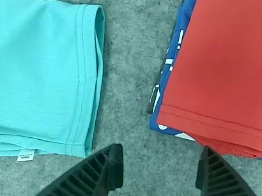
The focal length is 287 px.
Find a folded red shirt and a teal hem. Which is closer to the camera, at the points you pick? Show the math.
Folded red shirt: pixel (257, 49), depth: about 25.0 cm
Teal hem: pixel (88, 80), depth: about 27.7 cm
Depths: 25.0 < 27.7
Answer: folded red shirt
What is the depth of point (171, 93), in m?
0.247
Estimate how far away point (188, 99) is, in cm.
24.8
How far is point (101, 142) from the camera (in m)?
0.284
